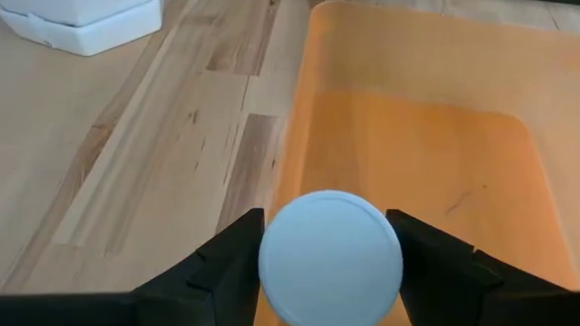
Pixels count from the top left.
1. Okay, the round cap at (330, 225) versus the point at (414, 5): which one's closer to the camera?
The round cap at (330, 225)
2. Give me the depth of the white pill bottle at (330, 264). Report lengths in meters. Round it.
0.08 m
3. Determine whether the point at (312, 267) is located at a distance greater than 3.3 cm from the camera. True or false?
True
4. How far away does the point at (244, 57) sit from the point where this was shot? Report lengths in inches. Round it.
11 in
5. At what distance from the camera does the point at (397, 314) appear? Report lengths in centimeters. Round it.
17 cm
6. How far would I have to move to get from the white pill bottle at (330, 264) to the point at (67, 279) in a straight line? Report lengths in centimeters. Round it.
16 cm
